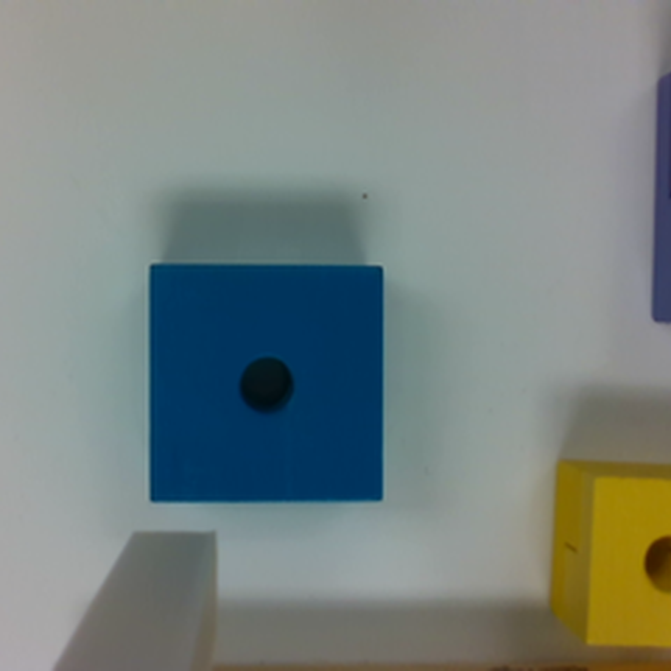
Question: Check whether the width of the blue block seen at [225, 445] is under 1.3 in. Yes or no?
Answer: No

